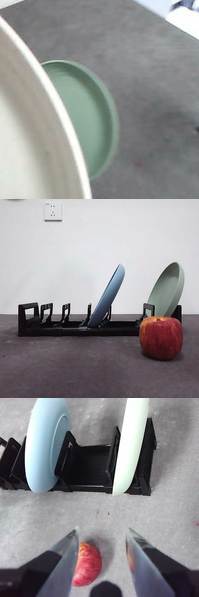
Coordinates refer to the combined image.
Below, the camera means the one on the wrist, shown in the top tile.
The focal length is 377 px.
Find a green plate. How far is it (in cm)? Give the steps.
Pixel: (88, 116)
Edges: (68, 60), (110, 160)
Apparent span = sqrt((110 - 68)^2 + (160 - 60)^2) = 108 px
Real span: about 16.2 cm
Depth = focal length * real span / apparent span = 377 * 16.2 / 108 = 56.5 cm
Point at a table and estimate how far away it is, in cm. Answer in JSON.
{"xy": [192, 170], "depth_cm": 71.0}
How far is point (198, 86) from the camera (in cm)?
88.0
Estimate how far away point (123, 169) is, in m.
0.688
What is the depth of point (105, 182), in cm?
66.2
